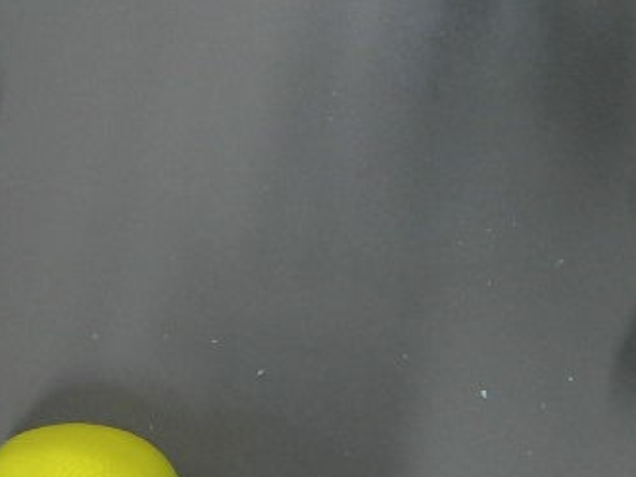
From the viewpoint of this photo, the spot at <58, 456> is 0.35 metres away.
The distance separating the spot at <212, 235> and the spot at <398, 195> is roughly 0.09 metres.
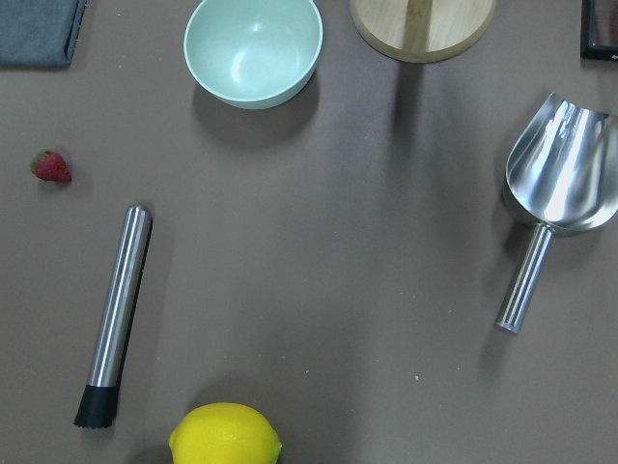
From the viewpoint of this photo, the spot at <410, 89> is 0.45 metres away.
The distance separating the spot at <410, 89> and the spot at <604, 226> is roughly 0.22 metres.
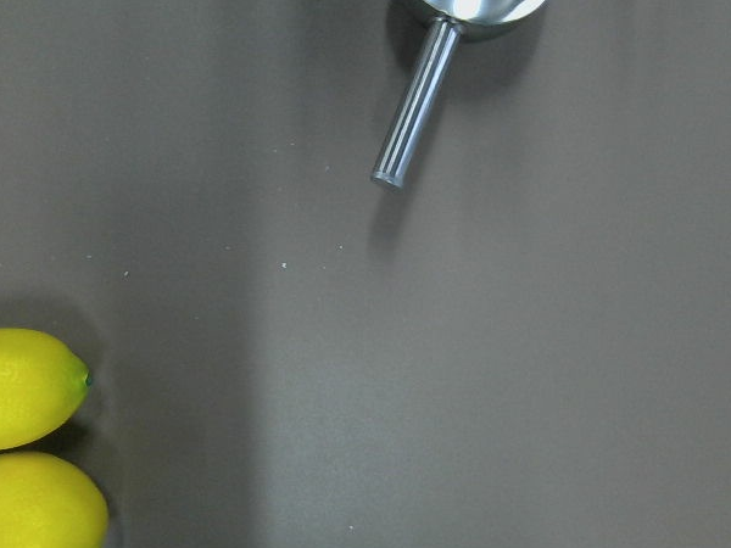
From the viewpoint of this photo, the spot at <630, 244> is 0.36 metres away.
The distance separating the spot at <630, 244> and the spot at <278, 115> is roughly 0.24 metres.
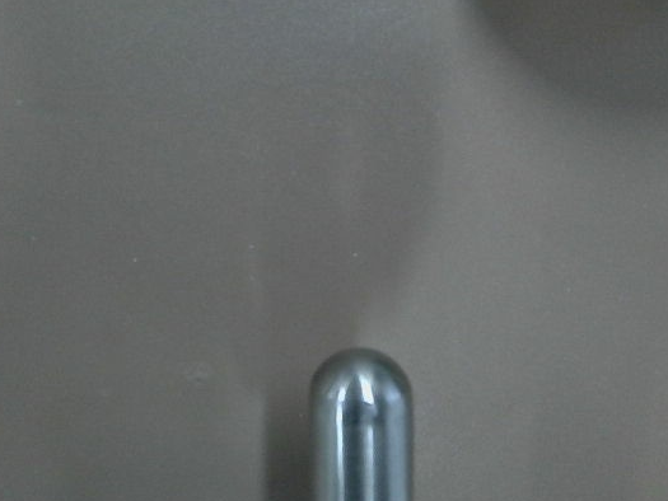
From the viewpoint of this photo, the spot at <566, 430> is 0.23 metres away.
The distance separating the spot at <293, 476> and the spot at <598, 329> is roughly 0.12 metres.
